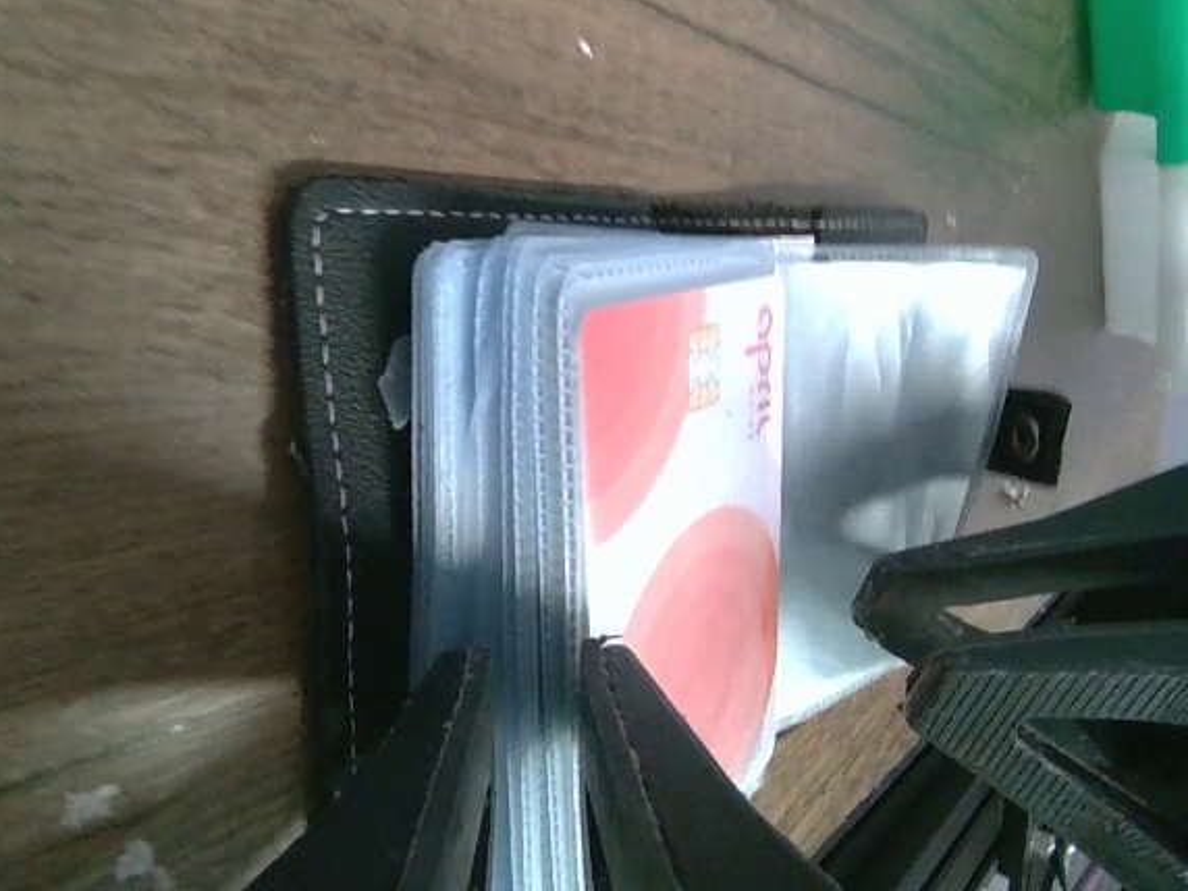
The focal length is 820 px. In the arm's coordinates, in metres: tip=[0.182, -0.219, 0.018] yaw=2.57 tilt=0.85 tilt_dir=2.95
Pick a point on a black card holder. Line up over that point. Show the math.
Black card holder: at (354, 237)
Where the gripper would land: (537, 696)
Error right in the image ≈ -0.014 m
Error up in the image ≈ 0.054 m
Image right, in the arm's axes = (cos(yaw), sin(yaw)) = (cos(2.57), sin(2.57)) = (-0.841, 0.541)
Image up, in the arm's axes = (-sin(yaw), cos(yaw)) = (-0.541, -0.841)
Move = error right × image right + error up × image up = -0.014 × (-0.841, 0.541) + 0.054 × (-0.541, -0.841) = (-0.017, -0.053) m
Target = tip + move = (0.182, -0.219) + (-0.017, -0.053) = (0.165, -0.272) m
Length of the move = √((-0.017)² + (-0.053)²) = 0.056 m
Lined up already (within 0.02 m)? 0.056 ≥ 0.02, so no
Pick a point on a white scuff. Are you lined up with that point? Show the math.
White scuff: at (82, 806)
Where the gripper would land: (537, 696)
Error right in the image ≈ -0.044 m
Error up in the image ≈ 0.002 m
Image right, in the arm's axes = (cos(yaw), sin(yaw)) = (cos(2.57), sin(2.57)) = (-0.841, 0.541)
Image up, in the arm's axes = (-sin(yaw), cos(yaw)) = (-0.541, -0.841)
Move = error right × image right + error up × image up = -0.044 × (-0.841, 0.541) + 0.002 × (-0.541, -0.841) = (0.036, -0.025) m
Target = tip + move = (0.182, -0.219) + (0.036, -0.025) = (0.218, -0.244) m
Length of the move = √(0.036² + (-0.025)²) = 0.044 m
Lined up (within 0.02 m)? 0.044 ≥ 0.02, so no
